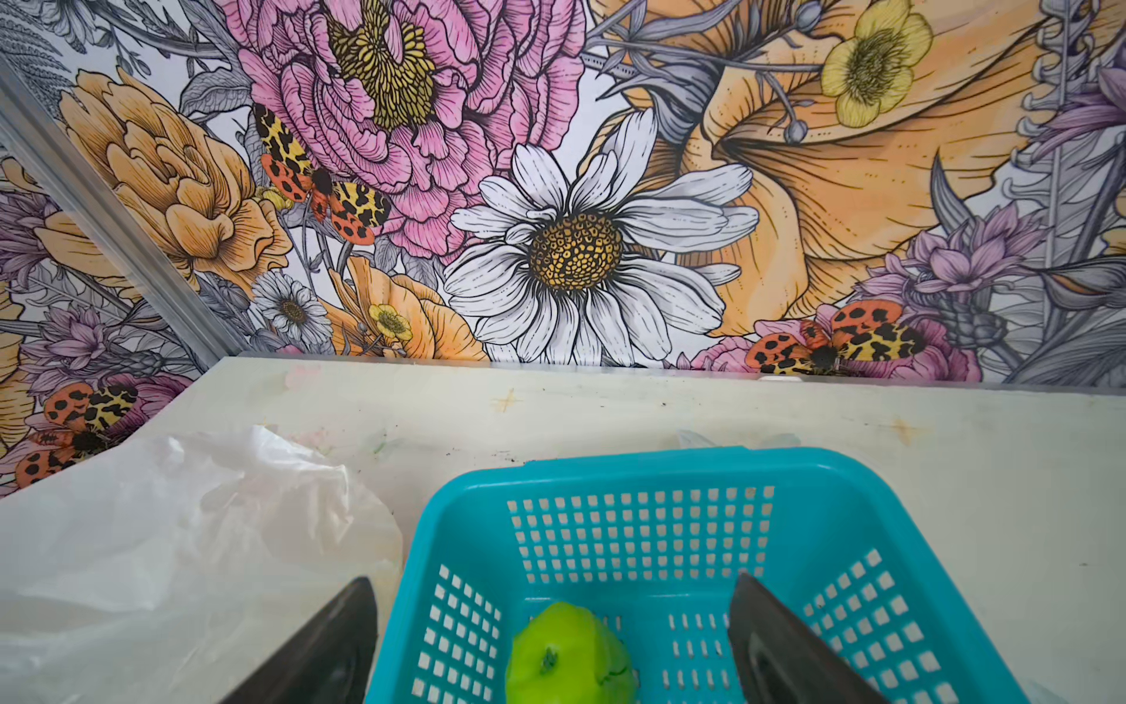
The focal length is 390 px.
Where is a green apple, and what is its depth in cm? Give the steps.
Position in the image: (566, 655)
Edge pixels: (511, 652), (627, 652)
Size in the image = 627 - 511 = 116 px
Real size ~ 6.7 cm
Depth = focal length * real size / size in the image = 390 * 6.7 / 116 = 22.5 cm
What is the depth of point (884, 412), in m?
0.360
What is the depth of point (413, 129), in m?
0.375
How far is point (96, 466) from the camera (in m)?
0.227
